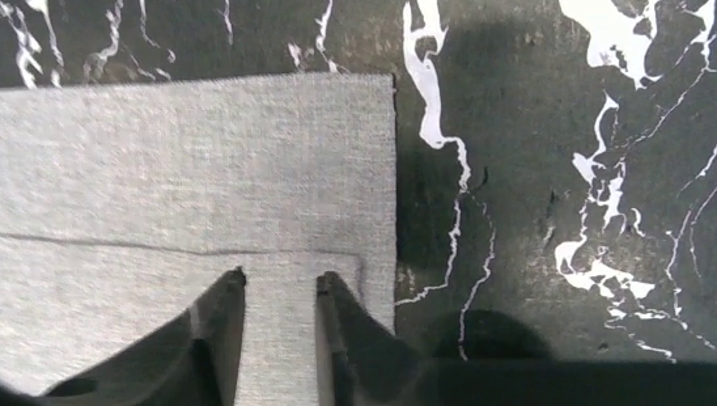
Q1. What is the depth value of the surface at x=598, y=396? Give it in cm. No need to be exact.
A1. Around 3 cm.

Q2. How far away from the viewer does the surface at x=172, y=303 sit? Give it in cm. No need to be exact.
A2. Around 22 cm.

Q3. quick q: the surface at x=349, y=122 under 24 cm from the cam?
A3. Yep.

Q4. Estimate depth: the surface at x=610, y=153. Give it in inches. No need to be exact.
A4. Around 7 in.

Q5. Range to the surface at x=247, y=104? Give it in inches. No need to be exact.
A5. Around 8 in.

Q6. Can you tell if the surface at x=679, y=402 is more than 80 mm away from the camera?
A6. Nope.

